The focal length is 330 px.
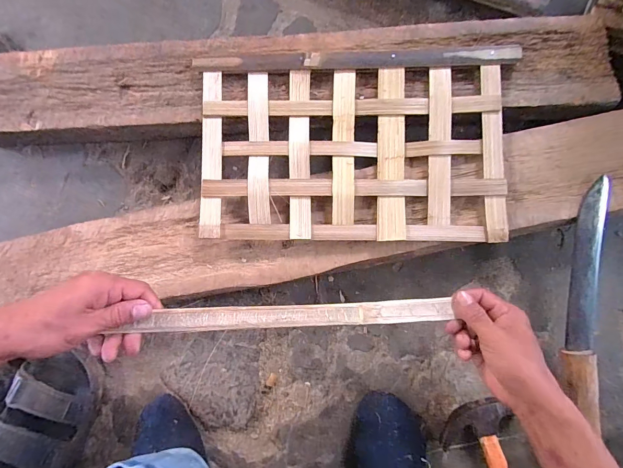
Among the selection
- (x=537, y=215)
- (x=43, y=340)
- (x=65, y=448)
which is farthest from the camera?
(x=65, y=448)

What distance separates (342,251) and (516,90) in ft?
0.922

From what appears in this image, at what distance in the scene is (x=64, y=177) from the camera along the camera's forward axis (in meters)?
0.470

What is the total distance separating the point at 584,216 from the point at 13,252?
68.4cm

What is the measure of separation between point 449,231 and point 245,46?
33.9 cm

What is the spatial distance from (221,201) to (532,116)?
391 millimetres

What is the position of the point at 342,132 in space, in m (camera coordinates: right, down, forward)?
(0.037, -0.122, 0.390)

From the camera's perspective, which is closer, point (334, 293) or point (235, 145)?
point (235, 145)

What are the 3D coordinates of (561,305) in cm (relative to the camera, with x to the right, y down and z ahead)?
(31.4, 9.0, 40.9)

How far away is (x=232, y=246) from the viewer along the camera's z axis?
0.400 metres

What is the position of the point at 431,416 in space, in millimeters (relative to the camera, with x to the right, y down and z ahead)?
(155, 235, 420)

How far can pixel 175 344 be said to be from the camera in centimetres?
45.1

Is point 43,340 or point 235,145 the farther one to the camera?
point 235,145

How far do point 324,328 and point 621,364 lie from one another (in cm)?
37.5

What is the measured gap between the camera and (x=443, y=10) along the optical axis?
0.444m

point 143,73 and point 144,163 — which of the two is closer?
point 143,73

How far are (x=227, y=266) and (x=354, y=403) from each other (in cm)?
24.3

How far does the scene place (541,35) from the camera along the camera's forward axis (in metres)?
0.391

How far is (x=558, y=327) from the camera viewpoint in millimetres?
408

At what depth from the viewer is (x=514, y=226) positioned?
37.4 cm

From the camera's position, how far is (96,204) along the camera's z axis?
0.468 m

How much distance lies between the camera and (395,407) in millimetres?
409

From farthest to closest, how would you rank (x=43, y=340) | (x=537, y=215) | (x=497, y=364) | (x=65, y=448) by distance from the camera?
(x=65, y=448), (x=537, y=215), (x=497, y=364), (x=43, y=340)
